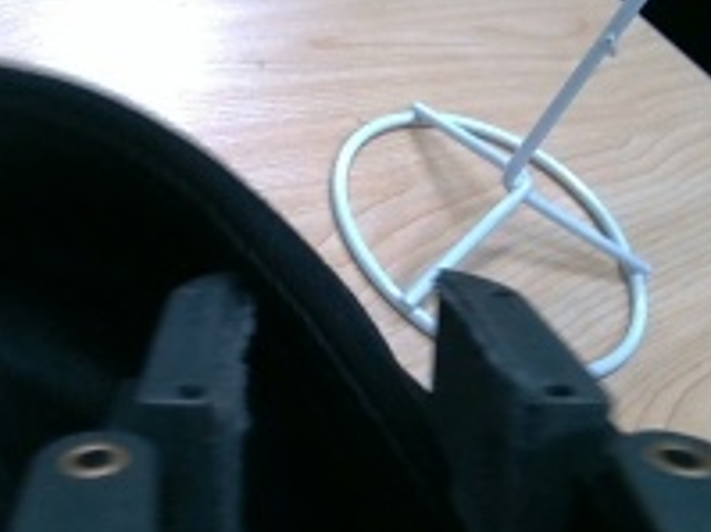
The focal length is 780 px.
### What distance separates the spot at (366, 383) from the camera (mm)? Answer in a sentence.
The spot at (366, 383) lies at roughly 108 mm from the camera.

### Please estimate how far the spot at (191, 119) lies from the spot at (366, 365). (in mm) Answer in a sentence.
The spot at (191, 119) and the spot at (366, 365) are 207 mm apart.

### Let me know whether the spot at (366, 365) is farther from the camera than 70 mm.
yes

